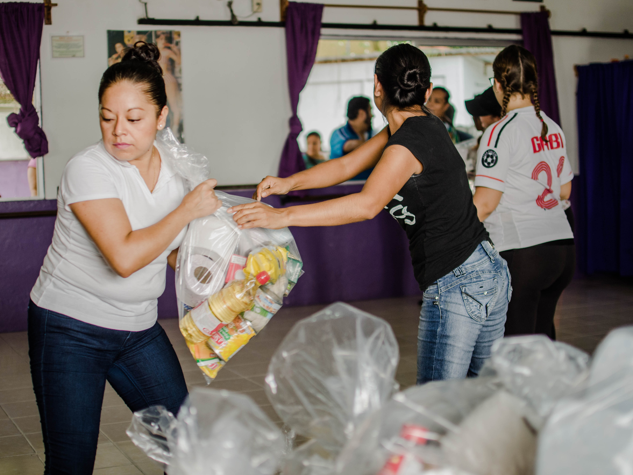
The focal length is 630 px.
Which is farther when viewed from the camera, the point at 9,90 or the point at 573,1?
the point at 573,1

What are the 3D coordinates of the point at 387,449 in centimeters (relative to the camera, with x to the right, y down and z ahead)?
(10, 29, 88)

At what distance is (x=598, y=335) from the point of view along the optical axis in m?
4.44

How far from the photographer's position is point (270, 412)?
3.12 meters

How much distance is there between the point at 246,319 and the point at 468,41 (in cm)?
536

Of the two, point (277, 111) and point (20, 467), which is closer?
point (20, 467)

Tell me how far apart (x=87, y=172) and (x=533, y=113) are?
5.87ft

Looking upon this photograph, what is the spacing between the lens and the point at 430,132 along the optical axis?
1.71 m

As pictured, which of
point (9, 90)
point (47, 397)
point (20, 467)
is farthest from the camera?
point (9, 90)

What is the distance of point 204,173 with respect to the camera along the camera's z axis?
1.78 meters

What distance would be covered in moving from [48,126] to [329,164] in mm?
3662

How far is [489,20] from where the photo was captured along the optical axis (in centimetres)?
627

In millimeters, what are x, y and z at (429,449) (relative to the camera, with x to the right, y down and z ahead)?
(154, 289, 863)

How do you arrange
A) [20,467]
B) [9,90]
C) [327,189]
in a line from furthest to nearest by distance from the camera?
[327,189], [9,90], [20,467]

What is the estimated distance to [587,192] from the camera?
6.63m

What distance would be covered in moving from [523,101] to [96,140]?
3.70 meters

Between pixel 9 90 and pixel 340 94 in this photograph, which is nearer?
pixel 9 90

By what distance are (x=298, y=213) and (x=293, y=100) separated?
4.05 meters

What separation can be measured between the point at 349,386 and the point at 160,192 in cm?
87

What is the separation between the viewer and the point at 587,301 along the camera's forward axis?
5685 mm

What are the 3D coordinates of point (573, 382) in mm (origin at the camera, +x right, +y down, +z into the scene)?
(401, 226, 990)

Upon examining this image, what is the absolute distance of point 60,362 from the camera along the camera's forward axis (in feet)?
4.87

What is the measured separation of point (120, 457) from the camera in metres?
2.71
